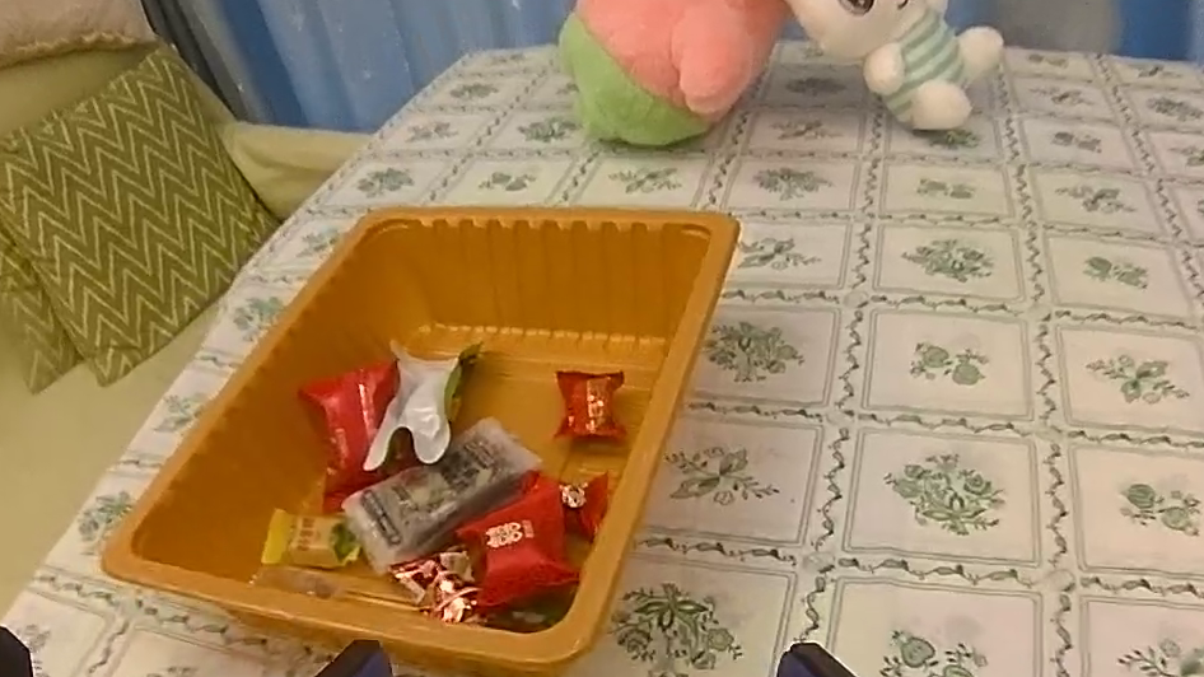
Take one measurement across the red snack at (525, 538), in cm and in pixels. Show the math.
Real size: about 3.7 cm
Edge pixels: (478, 552), (564, 528)
Size in the image = sqrt((564 - 478)^2 + (552 - 528)^2) = 89 px
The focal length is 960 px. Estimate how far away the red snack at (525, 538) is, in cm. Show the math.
Depth = focal length * real size / size in the image = 960 * 3.7 / 89 = 39.9 cm
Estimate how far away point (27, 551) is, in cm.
96.7
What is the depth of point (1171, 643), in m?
0.312
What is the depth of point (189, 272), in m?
1.254
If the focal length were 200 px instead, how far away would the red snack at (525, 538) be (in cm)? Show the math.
Depth = focal length * real size / size in the image = 200 * 3.7 / 89 = 8.3 cm
